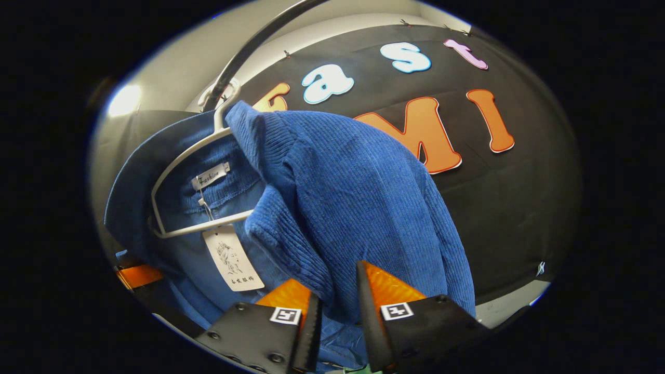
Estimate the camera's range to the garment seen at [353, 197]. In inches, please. Roughly 5.8 in
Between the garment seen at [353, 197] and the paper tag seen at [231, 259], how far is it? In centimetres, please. Roughly 15.4 cm
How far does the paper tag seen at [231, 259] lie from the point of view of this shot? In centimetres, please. Roughly 14.5 cm
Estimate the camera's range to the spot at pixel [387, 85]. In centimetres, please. Roughly 51.2 cm
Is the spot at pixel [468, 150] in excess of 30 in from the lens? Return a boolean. False
